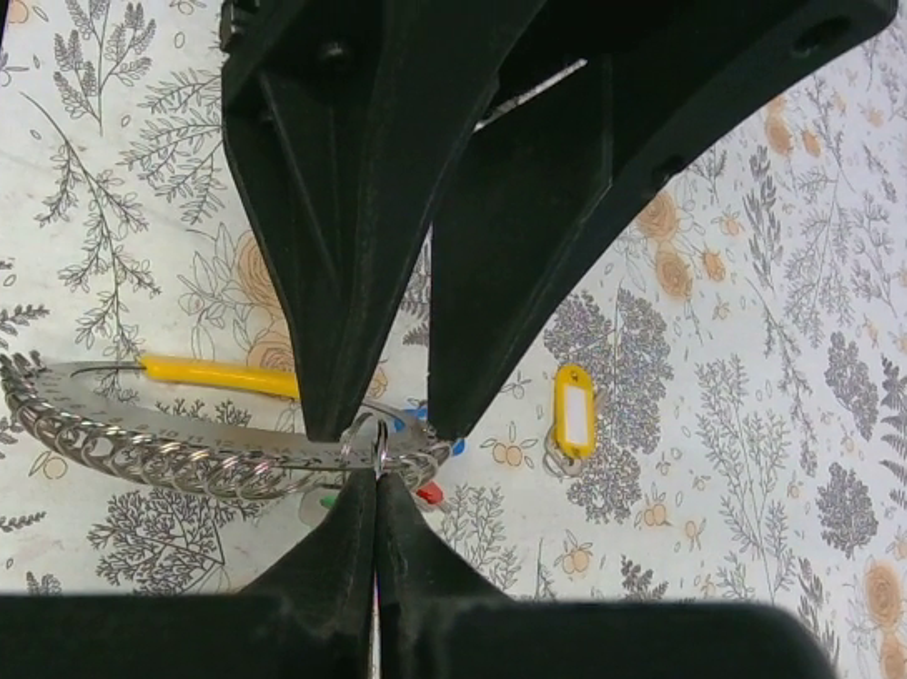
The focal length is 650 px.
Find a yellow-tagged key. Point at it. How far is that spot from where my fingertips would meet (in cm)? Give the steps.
Where the fingertips would meet: pixel (377, 488), depth: about 14.9 cm
Yellow-tagged key: pixel (571, 395), depth: about 32.3 cm
Forward = object depth - fingertip depth = 32.3 - 14.9 = 17.4 cm
Right of the fingertips: about 9.5 cm
Down from the fingertips: about -2.4 cm
Distance = sqrt(forward^2 + right^2 + down^2) = sqrt(17.4^2 + 9.5^2 + (-2.4)^2) = 20.0 cm
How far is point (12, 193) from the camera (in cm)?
23.0
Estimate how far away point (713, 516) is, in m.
0.355
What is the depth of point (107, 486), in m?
0.227
